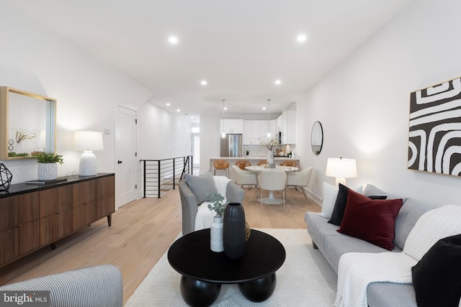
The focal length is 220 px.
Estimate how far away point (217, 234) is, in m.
1.77
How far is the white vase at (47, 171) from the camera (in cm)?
258.6
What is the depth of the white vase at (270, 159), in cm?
526.6
